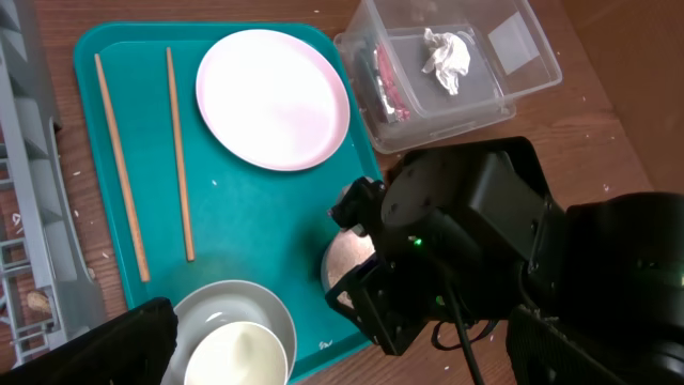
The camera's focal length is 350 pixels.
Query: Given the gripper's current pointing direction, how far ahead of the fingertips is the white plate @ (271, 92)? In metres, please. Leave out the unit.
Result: 0.37
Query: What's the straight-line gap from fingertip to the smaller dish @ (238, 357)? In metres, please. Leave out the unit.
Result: 0.21
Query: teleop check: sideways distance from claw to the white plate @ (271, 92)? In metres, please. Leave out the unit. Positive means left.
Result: 0.09
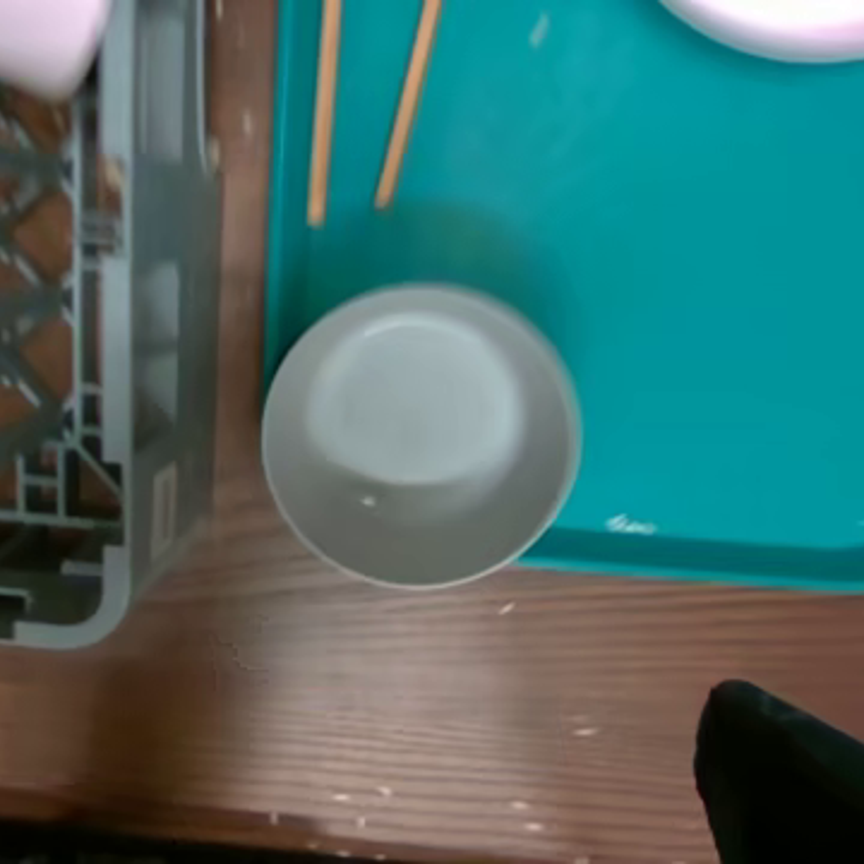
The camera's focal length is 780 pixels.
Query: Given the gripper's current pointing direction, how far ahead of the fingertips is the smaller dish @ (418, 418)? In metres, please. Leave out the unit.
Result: 0.24
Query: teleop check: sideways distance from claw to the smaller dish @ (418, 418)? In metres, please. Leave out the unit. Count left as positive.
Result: -0.04
